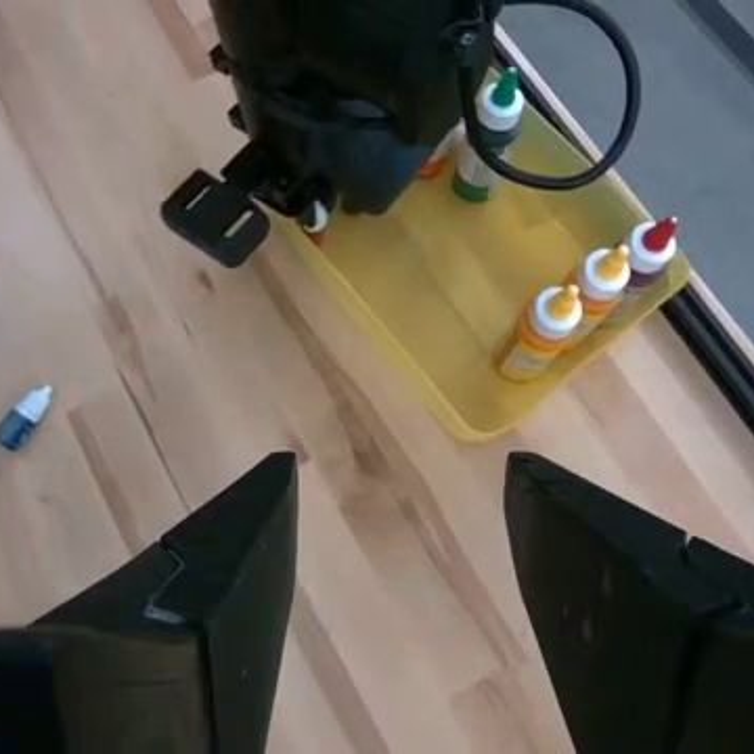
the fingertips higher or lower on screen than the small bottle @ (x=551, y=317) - Lower.
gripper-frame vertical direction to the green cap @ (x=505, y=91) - Up.
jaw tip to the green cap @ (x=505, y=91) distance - 38.2cm.
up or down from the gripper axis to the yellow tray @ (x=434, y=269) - Down.
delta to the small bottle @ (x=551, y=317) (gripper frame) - Right by 10.5cm; down by 5.2cm; forward by 27.9cm.
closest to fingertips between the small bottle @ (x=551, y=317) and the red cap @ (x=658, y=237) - The small bottle.
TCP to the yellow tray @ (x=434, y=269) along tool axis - 40.1cm.
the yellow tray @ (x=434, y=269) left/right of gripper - Right.
